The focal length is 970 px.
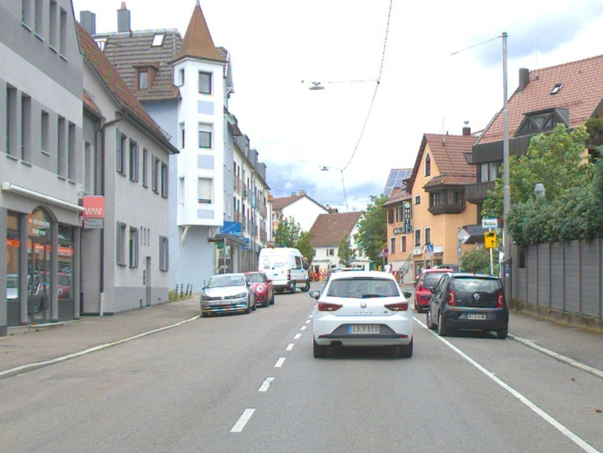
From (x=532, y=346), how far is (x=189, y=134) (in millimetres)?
40003

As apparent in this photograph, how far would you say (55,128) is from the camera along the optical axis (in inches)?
1101

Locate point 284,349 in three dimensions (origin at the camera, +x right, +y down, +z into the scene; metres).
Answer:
(-0.32, 2.22, 18.47)

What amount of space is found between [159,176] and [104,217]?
12724 mm

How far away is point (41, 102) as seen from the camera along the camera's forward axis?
26.8 meters

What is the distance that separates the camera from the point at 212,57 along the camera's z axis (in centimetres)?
5869

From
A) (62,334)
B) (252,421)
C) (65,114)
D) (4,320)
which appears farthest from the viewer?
(65,114)

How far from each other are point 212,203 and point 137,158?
20108 mm

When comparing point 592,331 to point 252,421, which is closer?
point 252,421

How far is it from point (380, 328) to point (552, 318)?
503 inches

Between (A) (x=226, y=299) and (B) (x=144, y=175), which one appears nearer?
(A) (x=226, y=299)

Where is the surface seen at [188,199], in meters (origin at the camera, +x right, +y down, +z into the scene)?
(-6.52, -1.44, 57.48)

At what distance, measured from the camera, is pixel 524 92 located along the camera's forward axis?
7122 cm

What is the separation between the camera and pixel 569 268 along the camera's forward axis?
25.4 meters

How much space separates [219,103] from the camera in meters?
58.7

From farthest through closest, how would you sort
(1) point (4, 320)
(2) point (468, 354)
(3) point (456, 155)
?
1. (3) point (456, 155)
2. (1) point (4, 320)
3. (2) point (468, 354)

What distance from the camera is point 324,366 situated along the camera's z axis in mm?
15455

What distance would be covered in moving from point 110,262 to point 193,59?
25637mm

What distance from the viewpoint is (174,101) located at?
58.9m

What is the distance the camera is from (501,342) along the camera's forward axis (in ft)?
67.9

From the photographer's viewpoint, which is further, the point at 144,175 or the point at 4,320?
the point at 144,175

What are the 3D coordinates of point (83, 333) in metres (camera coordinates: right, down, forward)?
(-5.52, 2.62, 25.38)

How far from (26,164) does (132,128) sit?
12.1 m
